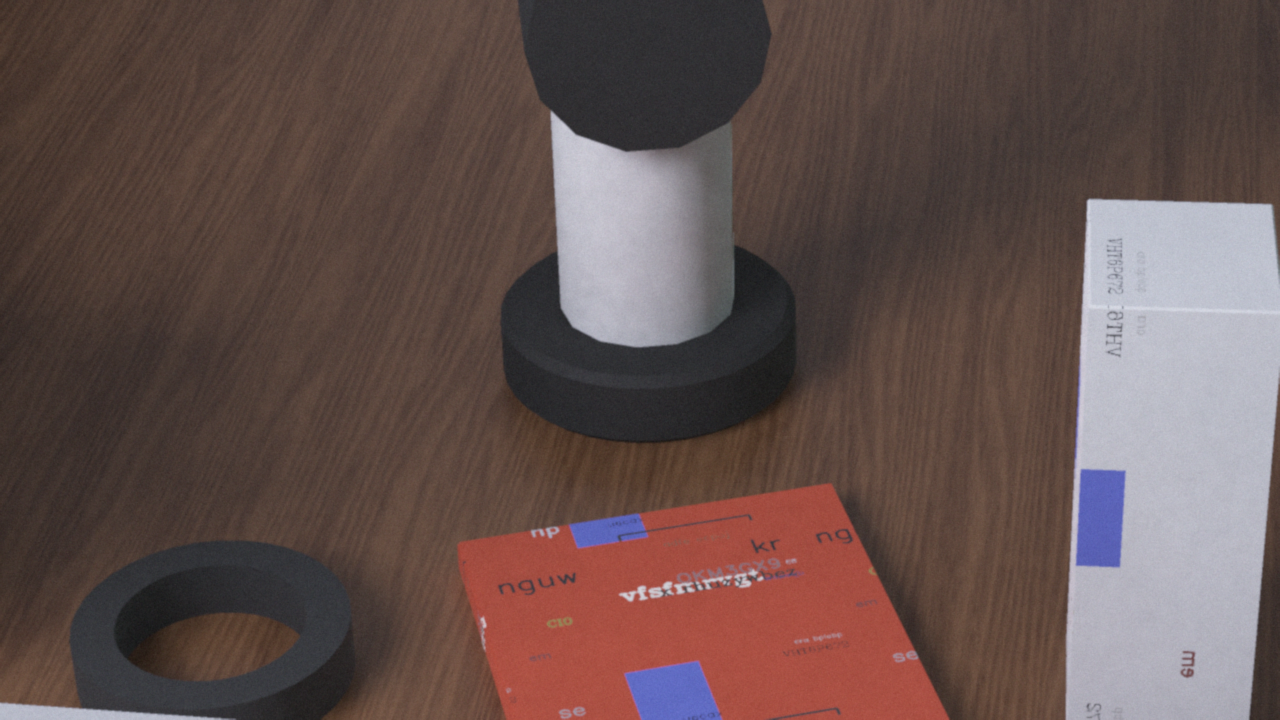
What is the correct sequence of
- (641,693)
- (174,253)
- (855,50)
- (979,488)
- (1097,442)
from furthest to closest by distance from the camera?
1. (855,50)
2. (174,253)
3. (979,488)
4. (641,693)
5. (1097,442)

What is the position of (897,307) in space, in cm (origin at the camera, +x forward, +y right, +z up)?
(151.6, 12.0, 2.4)

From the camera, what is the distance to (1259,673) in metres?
1.28

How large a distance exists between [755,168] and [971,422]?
0.25 metres

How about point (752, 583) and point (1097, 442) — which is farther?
point (752, 583)

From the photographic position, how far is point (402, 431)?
1441 millimetres

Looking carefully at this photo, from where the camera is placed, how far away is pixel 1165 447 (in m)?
1.15

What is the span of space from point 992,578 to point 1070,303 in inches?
8.68

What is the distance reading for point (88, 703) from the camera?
49.97 inches

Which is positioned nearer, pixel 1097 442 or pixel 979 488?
pixel 1097 442

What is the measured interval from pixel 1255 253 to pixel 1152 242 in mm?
36

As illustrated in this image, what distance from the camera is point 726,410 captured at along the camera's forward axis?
4.673 feet

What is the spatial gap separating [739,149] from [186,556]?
0.44 metres

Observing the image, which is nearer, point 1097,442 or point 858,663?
point 1097,442

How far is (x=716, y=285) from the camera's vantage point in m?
1.43

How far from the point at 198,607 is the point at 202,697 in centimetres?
8.8

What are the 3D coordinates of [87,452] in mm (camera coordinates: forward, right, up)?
(1435, -243, -41)

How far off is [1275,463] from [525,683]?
0.35m

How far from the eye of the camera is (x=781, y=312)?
1449 mm

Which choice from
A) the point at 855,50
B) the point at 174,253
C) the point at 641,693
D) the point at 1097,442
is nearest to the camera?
the point at 1097,442

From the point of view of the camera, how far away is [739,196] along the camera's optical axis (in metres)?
1.61

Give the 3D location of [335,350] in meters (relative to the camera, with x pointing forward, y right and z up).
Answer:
(1.500, -0.140, 0.004)

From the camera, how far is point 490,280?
1.55 metres
